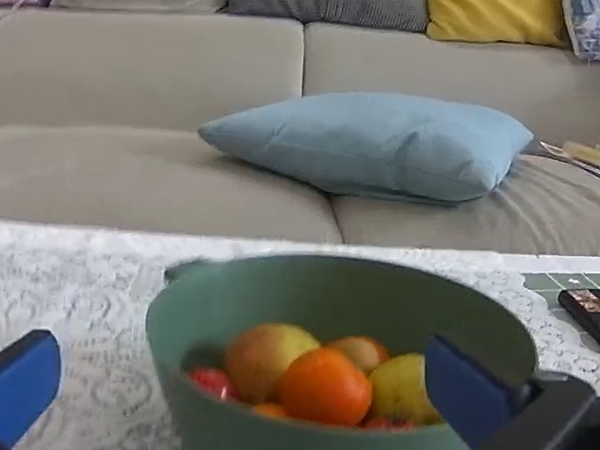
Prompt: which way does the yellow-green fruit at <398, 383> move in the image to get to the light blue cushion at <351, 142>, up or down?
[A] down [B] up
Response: [B]

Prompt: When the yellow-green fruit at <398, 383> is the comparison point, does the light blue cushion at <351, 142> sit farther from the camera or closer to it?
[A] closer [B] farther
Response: [B]

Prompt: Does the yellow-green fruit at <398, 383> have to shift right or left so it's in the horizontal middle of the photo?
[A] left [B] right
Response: [A]

